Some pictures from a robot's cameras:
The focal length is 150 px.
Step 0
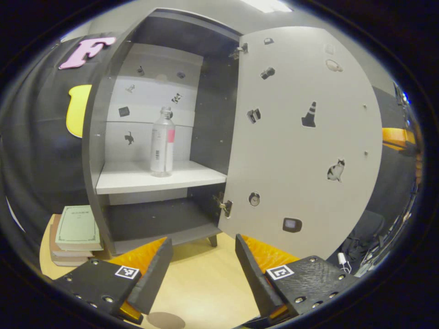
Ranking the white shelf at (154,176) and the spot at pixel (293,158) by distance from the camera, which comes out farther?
The more distant is the white shelf at (154,176).
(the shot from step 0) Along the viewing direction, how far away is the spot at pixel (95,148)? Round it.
Around 25 cm.
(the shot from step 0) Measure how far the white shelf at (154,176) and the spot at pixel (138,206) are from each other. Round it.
I'd say 27 cm.
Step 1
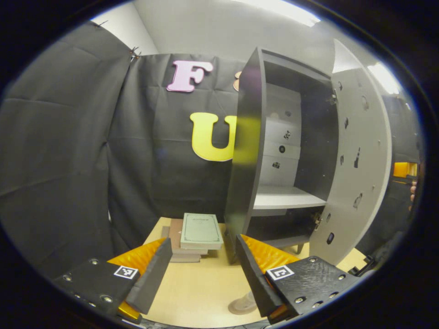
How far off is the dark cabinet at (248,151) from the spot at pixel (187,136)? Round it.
They're about 48 cm apart.
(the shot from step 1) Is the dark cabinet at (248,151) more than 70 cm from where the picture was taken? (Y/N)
N
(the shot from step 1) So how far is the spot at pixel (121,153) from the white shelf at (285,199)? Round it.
That's roughly 93 cm.
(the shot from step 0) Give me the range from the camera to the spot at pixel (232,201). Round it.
Roughly 43 cm from the viewpoint.
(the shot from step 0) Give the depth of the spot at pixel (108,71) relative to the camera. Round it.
The depth is 19 cm.
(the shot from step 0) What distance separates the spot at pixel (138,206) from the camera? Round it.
It's roughly 51 cm from the lens.
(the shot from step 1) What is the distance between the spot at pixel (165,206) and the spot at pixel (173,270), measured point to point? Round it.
That's roughly 51 cm.
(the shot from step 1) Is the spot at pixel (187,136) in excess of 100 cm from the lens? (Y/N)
N
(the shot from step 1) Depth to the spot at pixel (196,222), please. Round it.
I'd estimate 68 cm.
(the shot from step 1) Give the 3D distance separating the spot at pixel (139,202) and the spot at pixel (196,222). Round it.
Approximately 42 cm.
